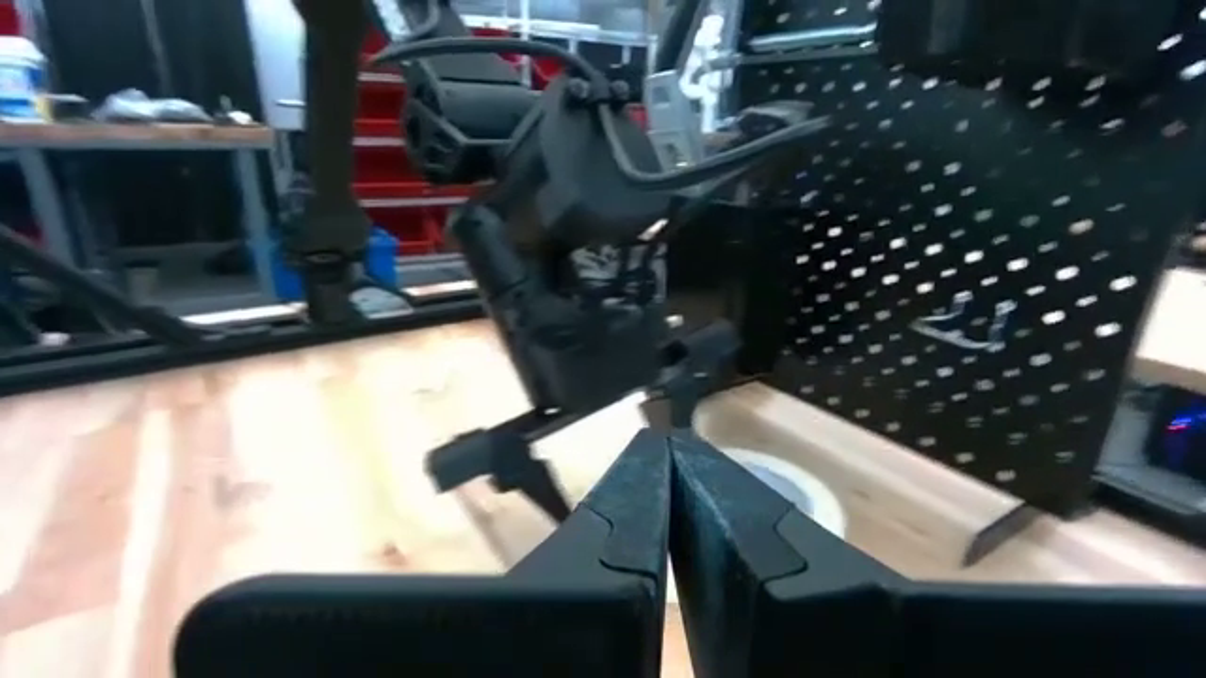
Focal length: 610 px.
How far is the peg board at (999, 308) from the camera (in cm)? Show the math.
Physical size ~ 24.8 cm
Edge pixels: (975, 89), (1020, 495)
Size in the image = sqrt((1020 - 975)**2 + (495 - 89)**2) = 408 px
Depth = focal length * physical size / size in the image = 610 * 24.8 / 408 = 37.1 cm
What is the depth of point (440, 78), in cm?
33.5
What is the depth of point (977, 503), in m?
0.40
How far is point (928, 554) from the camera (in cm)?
35.5
